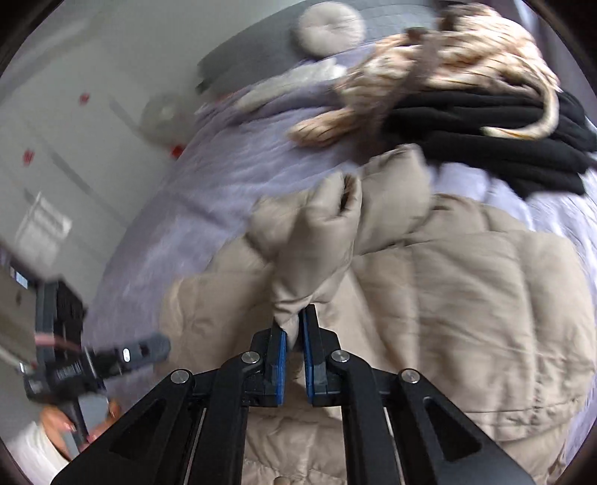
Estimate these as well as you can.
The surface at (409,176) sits 17.4 cm from the camera.
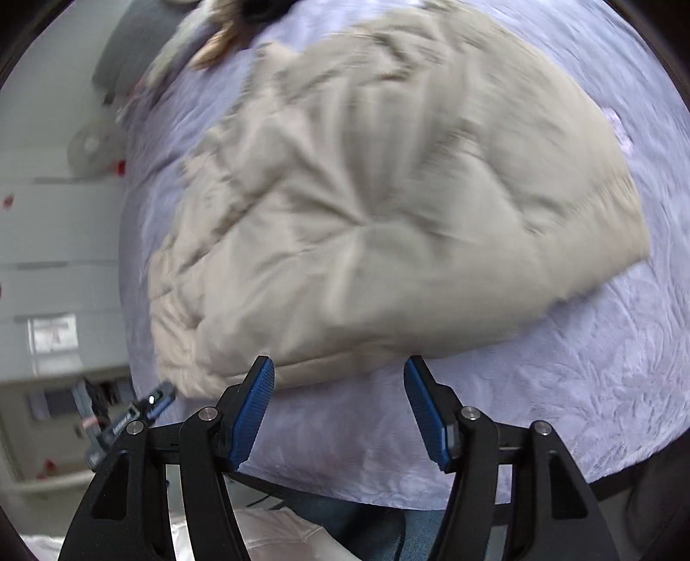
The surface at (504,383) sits 12.4 cm from the camera.
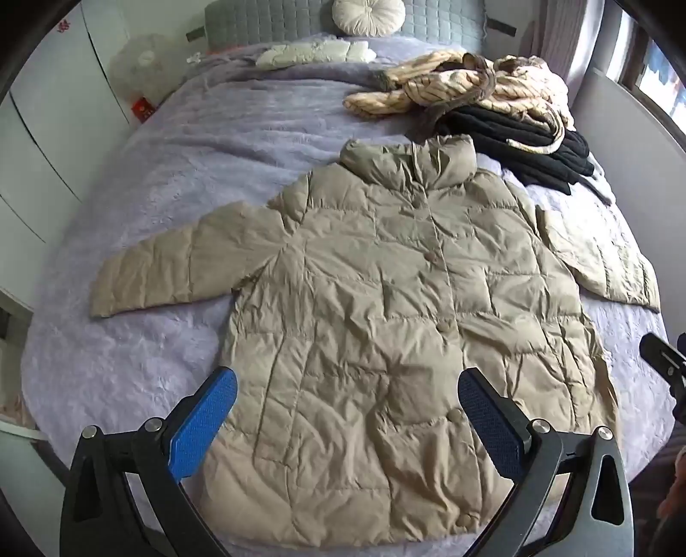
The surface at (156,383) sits 29.5 cm from the camera.
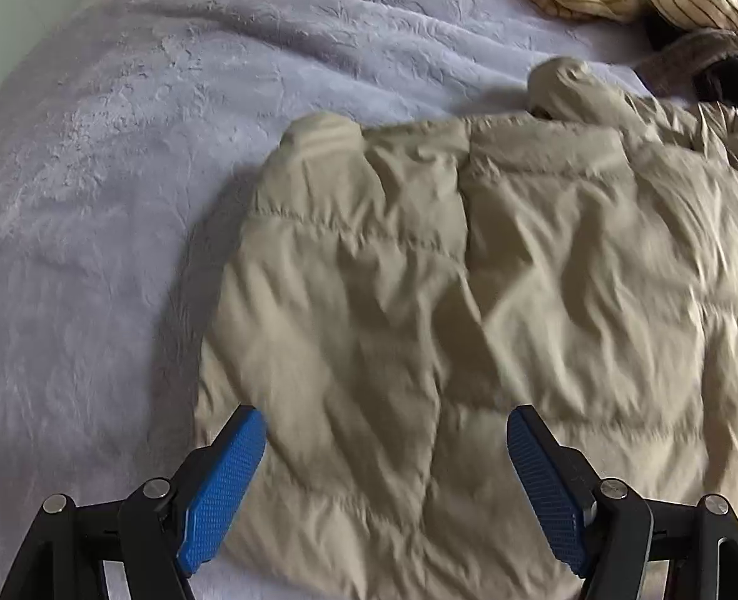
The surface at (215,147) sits 27.2 cm from the camera.
